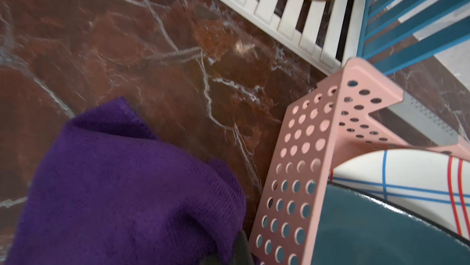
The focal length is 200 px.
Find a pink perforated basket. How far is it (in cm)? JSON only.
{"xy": [330, 131], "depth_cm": 13.4}
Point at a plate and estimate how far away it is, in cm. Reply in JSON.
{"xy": [435, 184], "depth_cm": 19.5}
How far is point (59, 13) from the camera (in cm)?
16.2
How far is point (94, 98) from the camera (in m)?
0.159
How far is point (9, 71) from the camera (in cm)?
14.4
